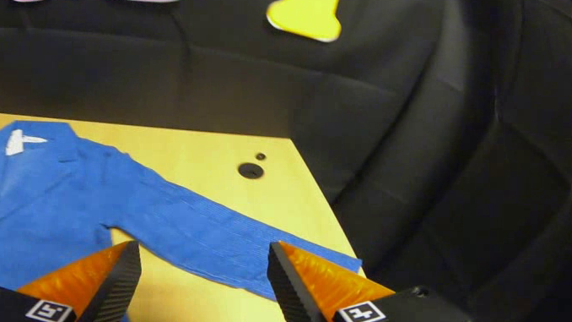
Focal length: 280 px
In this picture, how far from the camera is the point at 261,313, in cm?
Estimated at 26.7 cm.
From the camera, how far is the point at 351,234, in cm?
84.5 cm or so.
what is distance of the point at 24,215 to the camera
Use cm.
That's 22.6 cm.
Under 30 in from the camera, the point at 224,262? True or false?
true
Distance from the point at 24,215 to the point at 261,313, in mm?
About 340 mm, straight-line.
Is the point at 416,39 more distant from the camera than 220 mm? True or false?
true
